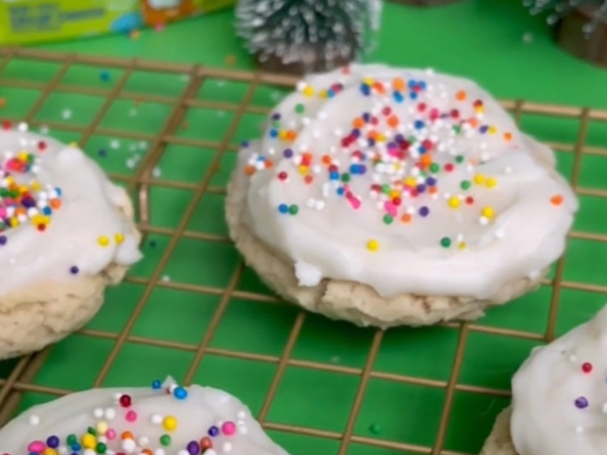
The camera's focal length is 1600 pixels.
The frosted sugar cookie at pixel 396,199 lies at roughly 303 millimetres from the camera.
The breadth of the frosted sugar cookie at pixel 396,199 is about 66 millimetres.
